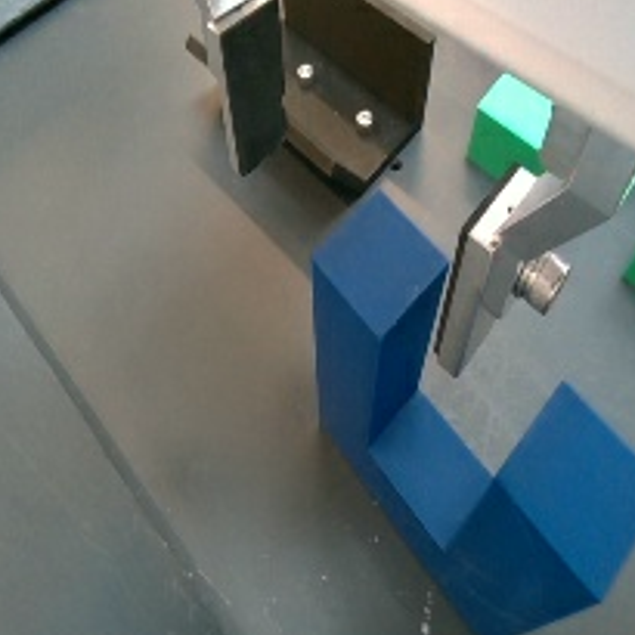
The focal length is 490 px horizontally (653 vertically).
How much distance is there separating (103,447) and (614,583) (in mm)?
234

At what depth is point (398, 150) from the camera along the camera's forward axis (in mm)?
297

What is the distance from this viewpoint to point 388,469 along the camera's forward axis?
0.612 ft

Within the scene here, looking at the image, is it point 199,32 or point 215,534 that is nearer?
point 215,534

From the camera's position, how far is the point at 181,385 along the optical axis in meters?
0.243

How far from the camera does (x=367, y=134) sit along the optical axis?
0.298 m

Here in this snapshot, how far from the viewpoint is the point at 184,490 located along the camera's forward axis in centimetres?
22.1

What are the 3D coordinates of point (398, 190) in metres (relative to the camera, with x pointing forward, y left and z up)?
(0.289, -0.048, 0.057)

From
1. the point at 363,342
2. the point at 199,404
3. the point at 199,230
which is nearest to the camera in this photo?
the point at 363,342

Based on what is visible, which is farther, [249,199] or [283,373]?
[249,199]

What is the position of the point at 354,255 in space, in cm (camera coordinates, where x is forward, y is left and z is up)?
(14.6, -1.1, 1.4)

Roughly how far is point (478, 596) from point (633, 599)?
8.1 centimetres

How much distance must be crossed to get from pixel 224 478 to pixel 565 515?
0.497 ft

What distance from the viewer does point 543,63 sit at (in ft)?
0.211

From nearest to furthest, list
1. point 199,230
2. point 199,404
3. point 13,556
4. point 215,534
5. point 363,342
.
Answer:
point 363,342 → point 13,556 → point 215,534 → point 199,404 → point 199,230

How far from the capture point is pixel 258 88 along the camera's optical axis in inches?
5.77

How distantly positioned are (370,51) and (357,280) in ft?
0.637

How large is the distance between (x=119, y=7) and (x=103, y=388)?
24.3 centimetres

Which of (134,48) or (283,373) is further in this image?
(134,48)

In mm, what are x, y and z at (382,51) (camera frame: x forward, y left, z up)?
(291, -39, 120)

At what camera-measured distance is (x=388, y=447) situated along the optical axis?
0.190m

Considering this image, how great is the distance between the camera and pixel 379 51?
292mm

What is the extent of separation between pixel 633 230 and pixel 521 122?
80 millimetres
